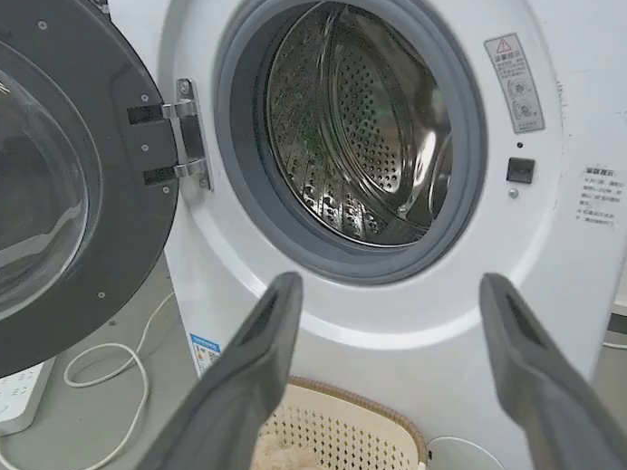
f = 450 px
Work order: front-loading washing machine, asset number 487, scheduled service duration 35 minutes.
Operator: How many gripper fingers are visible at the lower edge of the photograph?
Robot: Two gripper fingers
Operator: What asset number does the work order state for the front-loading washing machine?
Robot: The work order states asset number 487.
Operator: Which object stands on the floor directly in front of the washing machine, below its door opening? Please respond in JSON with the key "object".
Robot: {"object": "laundry basket"}
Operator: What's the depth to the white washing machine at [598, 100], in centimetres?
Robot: approximately 30.9 cm
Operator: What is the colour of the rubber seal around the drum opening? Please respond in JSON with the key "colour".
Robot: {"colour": "grey"}
